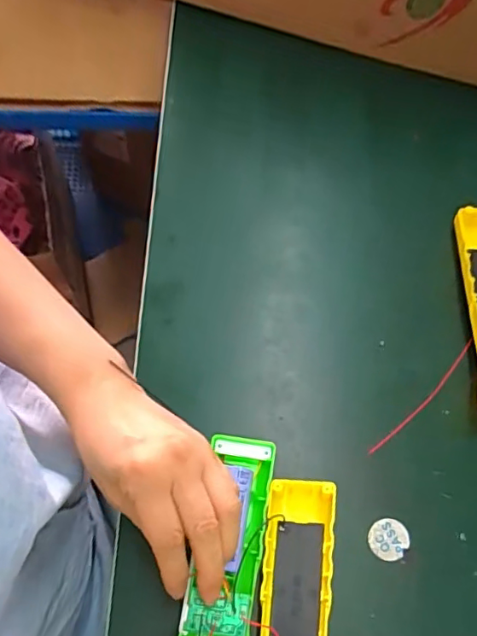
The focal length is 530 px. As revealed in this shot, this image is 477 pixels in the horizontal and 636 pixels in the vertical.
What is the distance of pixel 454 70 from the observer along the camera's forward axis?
0.50 meters

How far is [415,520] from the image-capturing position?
0.33 m

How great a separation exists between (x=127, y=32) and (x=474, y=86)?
43.7 centimetres

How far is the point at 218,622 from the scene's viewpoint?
0.892 feet

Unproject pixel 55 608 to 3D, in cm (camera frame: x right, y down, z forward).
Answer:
(-10.8, 16.9, 27.5)

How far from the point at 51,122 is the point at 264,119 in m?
0.36

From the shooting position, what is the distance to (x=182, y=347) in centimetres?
39.0

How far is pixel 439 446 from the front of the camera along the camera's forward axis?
354 mm

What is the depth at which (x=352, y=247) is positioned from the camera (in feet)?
1.43

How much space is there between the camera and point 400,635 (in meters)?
0.29

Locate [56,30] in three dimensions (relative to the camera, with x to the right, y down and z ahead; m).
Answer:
(-0.219, -0.312, 0.804)

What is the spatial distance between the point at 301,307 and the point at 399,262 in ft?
0.28

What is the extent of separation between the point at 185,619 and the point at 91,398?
0.455 ft

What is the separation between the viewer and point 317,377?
1.251 ft

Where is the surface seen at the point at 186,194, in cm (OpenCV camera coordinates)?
(-3.9, -7.8, 45.9)

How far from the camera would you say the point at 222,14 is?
20.95 inches

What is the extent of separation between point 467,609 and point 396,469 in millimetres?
102

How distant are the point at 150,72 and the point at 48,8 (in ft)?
0.59
